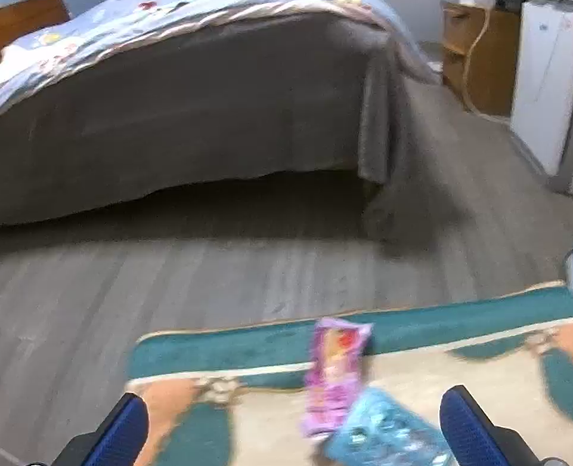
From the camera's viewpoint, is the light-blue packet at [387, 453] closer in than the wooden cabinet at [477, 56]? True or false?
true
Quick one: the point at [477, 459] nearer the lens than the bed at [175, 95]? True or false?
true
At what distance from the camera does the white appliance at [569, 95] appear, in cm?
approx. 73.7 cm
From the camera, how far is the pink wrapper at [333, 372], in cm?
approx. 28.8 cm
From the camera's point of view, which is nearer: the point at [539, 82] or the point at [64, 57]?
the point at [64, 57]
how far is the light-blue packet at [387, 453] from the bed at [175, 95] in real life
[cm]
approx. 75.9 cm
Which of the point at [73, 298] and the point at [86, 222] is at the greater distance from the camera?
the point at [86, 222]
